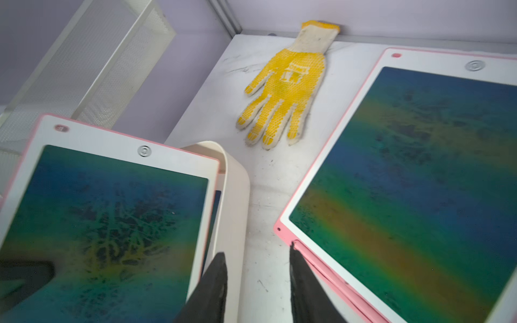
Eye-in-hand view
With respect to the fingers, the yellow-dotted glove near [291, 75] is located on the right.
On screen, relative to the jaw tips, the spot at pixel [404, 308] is lower.
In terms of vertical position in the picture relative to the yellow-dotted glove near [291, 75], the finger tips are further down.
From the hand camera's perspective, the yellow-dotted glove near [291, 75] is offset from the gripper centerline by 2.6 in up.
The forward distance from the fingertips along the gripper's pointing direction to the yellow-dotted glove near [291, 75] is 11.1 in.
